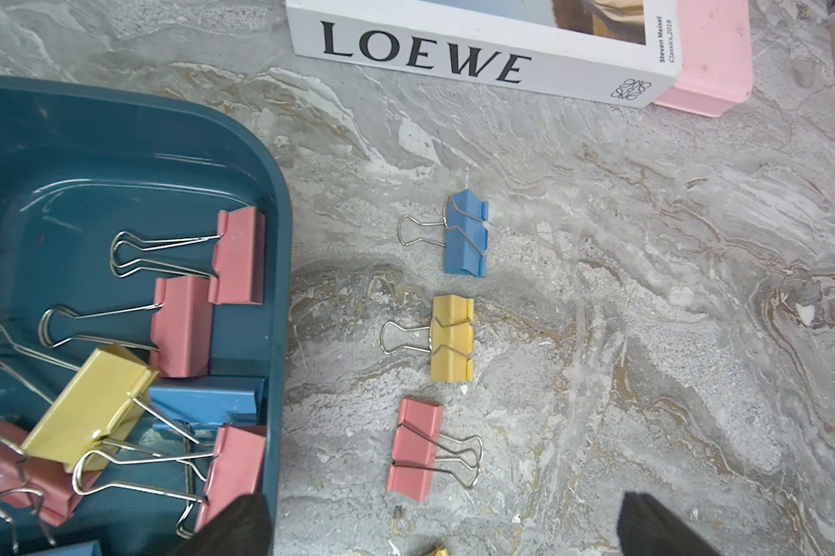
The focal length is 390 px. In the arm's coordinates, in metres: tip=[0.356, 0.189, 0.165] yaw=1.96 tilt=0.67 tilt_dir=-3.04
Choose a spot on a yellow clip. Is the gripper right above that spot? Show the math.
Yellow clip: at (95, 410)
Going straight down, the gripper lands at: (397, 426)
Gap right in the picture ~ -0.145 m
Gap up in the picture ~ 0.015 m
Picture right, in the arm's axes = (cos(yaw), sin(yaw)) = (cos(1.96), sin(1.96)) = (-0.379, 0.925)
Picture up, in the arm's axes = (-sin(yaw), cos(yaw)) = (-0.925, -0.379)
Move = gap right * picture right + gap up * picture up = -0.145 * (-0.379, 0.925) + 0.015 * (-0.925, -0.379) = (0.041, -0.140) m
Goal = tip + move = (0.356, 0.189) + (0.041, -0.140) = (0.397, 0.049) m
Distance to move = sqrt(0.041**2 + (-0.140)**2) = 0.146 m
Lined up (within 0.02 m)? 0.146 >= 0.02, so no
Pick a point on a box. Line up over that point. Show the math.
Box: at (559, 23)
Going straight down, the gripper lands at: (397, 426)
Gap right in the picture ~ 0.100 m
Gap up in the picture ~ 0.250 m
Picture right, in the arm's axes = (cos(yaw), sin(yaw)) = (cos(1.96), sin(1.96)) = (-0.379, 0.925)
Picture up, in the arm's axes = (-sin(yaw), cos(yaw)) = (-0.925, -0.379)
Move = gap right * picture right + gap up * picture up = 0.100 * (-0.379, 0.925) + 0.250 * (-0.925, -0.379) = (-0.269, -0.002) m
Goal = tip + move = (0.356, 0.189) + (-0.269, -0.002) = (0.087, 0.187) m
Distance to move = sqrt((-0.269)**2 + (-0.002)**2) = 0.269 m
Already lined up (within 0.02 m)? 0.269 >= 0.02, so no
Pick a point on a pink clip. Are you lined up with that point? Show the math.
Pink clip: at (241, 225)
Going straight down, the gripper lands at: (397, 426)
Gap right in the picture ~ -0.093 m
Gap up in the picture ~ 0.108 m
Picture right, in the arm's axes = (cos(yaw), sin(yaw)) = (cos(1.96), sin(1.96)) = (-0.379, 0.925)
Picture up, in the arm's axes = (-sin(yaw), cos(yaw)) = (-0.925, -0.379)
Move = gap right * picture right + gap up * picture up = -0.093 * (-0.379, 0.925) + 0.108 * (-0.925, -0.379) = (-0.065, -0.127) m
Goal = tip + move = (0.356, 0.189) + (-0.065, -0.127) = (0.291, 0.062) m
Distance to move = sqrt((-0.065)**2 + (-0.127)**2) = 0.143 m
Lined up (within 0.02 m)? 0.143 >= 0.02, so no
